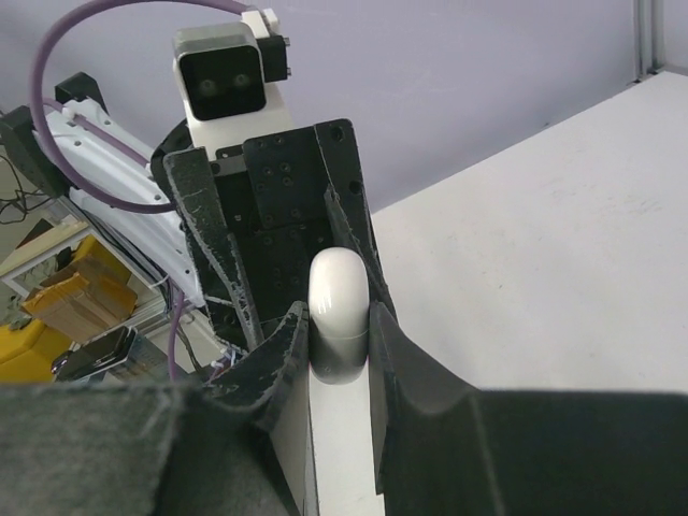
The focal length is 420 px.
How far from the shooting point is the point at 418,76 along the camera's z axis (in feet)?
2.372

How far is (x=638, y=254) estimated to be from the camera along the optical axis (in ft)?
1.514

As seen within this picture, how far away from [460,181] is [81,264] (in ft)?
2.525

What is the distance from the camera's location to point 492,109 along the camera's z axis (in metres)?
0.775

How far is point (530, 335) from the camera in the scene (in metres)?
0.448

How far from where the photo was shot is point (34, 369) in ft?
6.789

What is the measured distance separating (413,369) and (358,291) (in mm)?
51

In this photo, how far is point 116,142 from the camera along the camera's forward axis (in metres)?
0.384

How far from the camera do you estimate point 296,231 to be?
0.227 m

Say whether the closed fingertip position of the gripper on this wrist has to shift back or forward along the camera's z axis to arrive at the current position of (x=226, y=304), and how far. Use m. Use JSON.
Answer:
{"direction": "forward", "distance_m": 0.073}

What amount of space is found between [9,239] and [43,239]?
520 mm

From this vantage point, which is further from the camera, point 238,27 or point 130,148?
point 130,148

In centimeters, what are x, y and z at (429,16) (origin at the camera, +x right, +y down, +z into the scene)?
(13.5, -39.4, 67.0)

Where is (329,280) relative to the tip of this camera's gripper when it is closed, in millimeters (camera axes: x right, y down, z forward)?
(-4, -11, -14)

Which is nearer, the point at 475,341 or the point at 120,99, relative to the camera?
the point at 475,341

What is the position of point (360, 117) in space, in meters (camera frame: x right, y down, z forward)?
(0.027, -0.258, 0.751)

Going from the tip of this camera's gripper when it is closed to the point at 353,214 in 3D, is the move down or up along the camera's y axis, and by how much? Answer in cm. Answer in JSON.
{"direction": "up", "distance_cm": 4.1}

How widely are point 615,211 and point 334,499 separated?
472mm

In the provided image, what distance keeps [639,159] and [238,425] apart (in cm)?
68.4

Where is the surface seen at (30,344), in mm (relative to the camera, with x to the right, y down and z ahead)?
(-1534, 407, 2015)

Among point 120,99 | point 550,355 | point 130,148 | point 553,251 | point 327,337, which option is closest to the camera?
point 327,337

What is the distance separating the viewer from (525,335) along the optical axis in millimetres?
451

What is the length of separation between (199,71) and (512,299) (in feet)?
1.373

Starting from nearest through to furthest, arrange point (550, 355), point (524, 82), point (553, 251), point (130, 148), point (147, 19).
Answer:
point (130, 148)
point (550, 355)
point (553, 251)
point (147, 19)
point (524, 82)

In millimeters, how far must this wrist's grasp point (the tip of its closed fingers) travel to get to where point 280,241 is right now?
89

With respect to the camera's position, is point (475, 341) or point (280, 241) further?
point (475, 341)

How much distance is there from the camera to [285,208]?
22.4 centimetres
